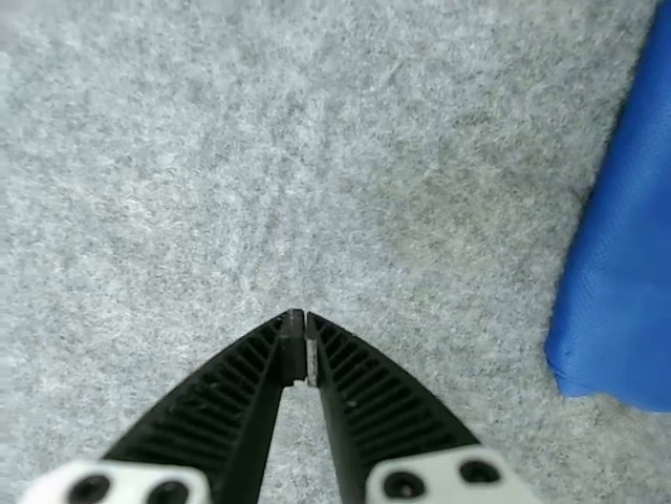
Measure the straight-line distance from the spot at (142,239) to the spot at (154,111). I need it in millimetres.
43 mm
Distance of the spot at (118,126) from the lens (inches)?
6.0 in
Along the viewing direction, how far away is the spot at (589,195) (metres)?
0.156 m
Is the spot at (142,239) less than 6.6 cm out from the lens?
No
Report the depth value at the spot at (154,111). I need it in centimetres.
15.0 cm
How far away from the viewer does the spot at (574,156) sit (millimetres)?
152 mm
